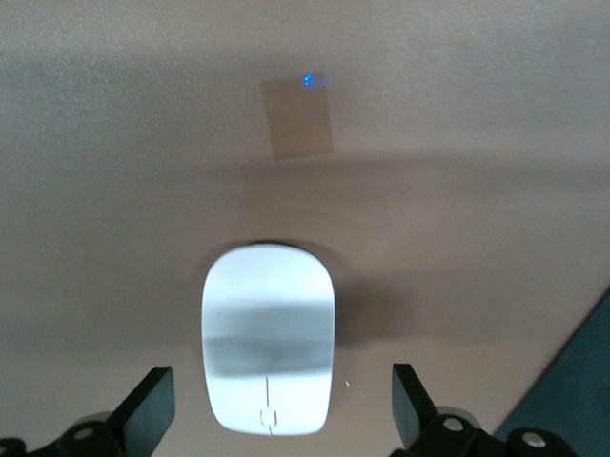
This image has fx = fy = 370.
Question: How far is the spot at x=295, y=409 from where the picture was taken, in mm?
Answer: about 186 millimetres

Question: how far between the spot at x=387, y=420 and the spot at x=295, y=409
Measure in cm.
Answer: about 6.0 centimetres

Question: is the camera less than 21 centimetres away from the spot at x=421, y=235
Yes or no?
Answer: yes

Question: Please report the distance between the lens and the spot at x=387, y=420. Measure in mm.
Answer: about 211 millimetres

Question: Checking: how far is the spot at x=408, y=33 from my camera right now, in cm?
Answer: about 13.4 centimetres

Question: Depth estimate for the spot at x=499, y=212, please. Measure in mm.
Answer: about 161 millimetres

